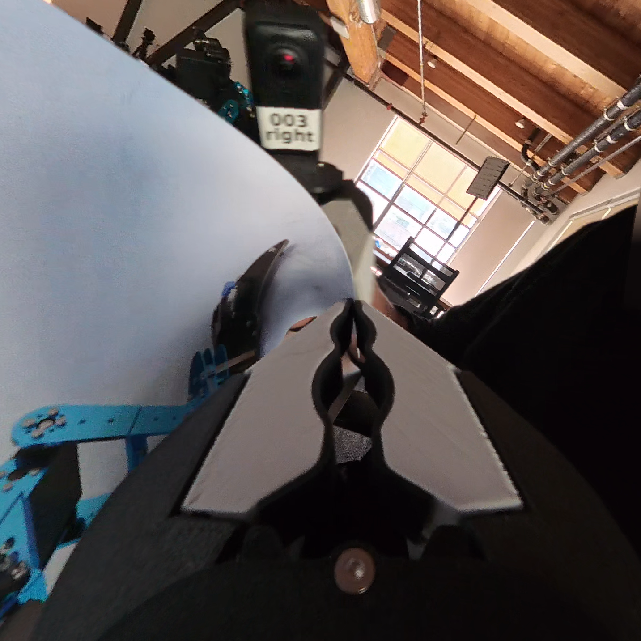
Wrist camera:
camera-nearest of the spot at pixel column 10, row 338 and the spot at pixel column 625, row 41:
The spot at pixel column 10, row 338.
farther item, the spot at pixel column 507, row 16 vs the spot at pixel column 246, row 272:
The spot at pixel column 507, row 16.
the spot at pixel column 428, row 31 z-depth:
4.55 metres.
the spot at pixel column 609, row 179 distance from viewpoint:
4.49 metres.
